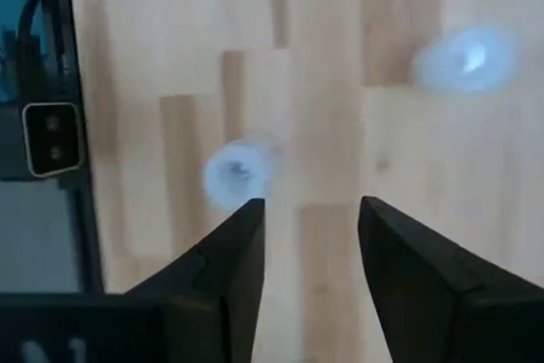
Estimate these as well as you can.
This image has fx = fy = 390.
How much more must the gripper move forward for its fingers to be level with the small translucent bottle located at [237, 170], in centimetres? 13.1 centimetres
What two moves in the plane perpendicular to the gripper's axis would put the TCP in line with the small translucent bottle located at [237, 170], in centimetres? left by 3.4 centimetres; down by 4.5 centimetres
